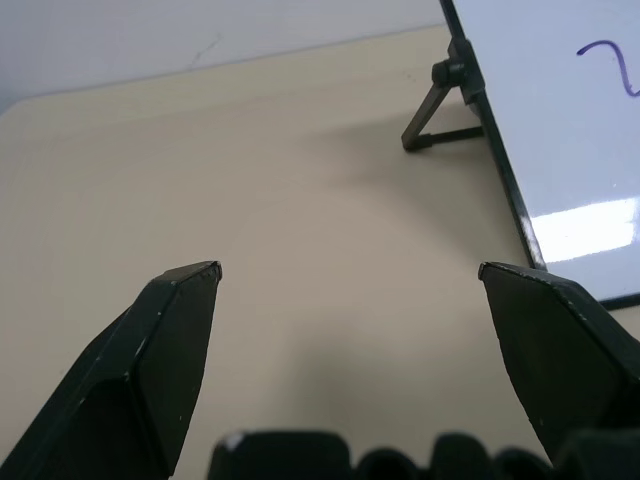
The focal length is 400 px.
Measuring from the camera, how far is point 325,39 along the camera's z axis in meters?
0.47

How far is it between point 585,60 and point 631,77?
2.2cm

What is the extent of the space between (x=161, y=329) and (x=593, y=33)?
234mm

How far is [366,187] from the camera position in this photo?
0.941 ft

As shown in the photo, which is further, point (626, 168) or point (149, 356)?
point (626, 168)

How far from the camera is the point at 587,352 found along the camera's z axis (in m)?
0.07

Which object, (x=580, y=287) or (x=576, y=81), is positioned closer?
(x=580, y=287)

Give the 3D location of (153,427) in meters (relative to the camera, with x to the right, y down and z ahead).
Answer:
(-0.027, 0.030, 0.064)

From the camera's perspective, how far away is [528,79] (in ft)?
0.62

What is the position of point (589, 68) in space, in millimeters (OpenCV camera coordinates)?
(130, -84, 187)

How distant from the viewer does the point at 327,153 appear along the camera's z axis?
0.32 m

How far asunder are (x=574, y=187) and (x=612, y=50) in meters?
0.07

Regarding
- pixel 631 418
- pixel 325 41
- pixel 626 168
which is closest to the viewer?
pixel 631 418

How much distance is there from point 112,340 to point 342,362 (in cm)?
13.8

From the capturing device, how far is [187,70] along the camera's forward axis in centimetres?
48.7

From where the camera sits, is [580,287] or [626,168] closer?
[580,287]

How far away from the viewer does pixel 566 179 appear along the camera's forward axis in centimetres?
17.7

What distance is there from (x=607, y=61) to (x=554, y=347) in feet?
0.60

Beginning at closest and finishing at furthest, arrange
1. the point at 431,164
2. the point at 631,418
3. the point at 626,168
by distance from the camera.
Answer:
the point at 631,418
the point at 626,168
the point at 431,164

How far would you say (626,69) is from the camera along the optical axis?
184mm

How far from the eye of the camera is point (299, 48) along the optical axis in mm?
476

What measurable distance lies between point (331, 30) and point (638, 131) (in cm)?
37.6

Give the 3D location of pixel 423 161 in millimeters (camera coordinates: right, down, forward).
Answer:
(77, -60, 291)
